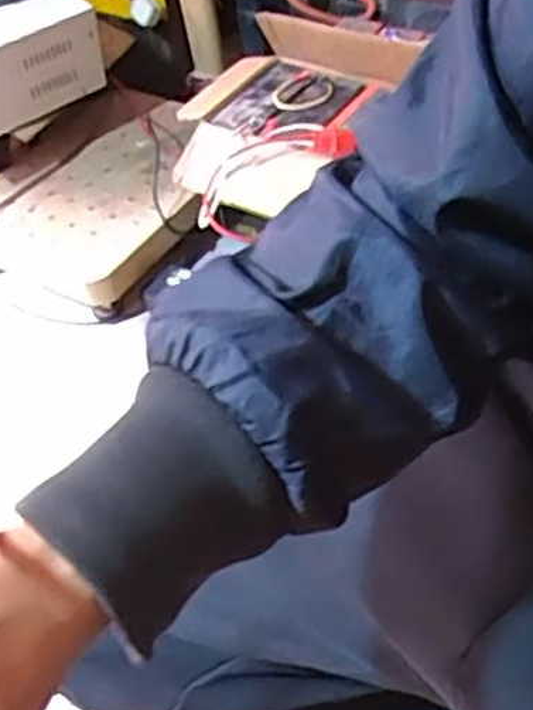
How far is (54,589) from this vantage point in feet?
0.86

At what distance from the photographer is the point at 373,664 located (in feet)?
1.54

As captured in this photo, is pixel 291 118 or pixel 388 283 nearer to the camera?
pixel 388 283

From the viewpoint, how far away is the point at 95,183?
126.5cm

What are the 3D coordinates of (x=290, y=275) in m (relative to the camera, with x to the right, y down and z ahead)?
(0.009, -0.031, 0.331)

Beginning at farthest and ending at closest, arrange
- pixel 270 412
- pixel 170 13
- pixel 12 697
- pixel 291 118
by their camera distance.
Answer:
pixel 170 13 > pixel 291 118 > pixel 270 412 > pixel 12 697

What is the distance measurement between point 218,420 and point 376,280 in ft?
0.26

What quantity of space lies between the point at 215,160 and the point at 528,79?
844mm

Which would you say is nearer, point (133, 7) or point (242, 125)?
point (242, 125)

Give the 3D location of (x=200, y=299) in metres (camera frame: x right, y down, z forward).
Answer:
(-0.024, -0.020, 0.314)

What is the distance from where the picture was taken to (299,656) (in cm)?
47.7

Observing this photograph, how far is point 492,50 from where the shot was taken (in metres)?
0.30

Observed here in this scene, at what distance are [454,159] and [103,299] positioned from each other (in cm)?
90.9

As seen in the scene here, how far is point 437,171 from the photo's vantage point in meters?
0.31

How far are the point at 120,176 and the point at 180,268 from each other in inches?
6.76

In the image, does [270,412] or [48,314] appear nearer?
[270,412]

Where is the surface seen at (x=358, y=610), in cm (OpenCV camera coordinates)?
(5.2, 14.2, 48.4)

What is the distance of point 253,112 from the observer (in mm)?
1173

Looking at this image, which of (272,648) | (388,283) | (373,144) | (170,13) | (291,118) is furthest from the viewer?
(170,13)

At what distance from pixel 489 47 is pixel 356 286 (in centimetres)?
9.9

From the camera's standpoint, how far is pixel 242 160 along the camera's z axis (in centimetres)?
110.5

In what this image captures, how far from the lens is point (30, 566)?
263mm

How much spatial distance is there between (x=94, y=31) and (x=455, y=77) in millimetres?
1083
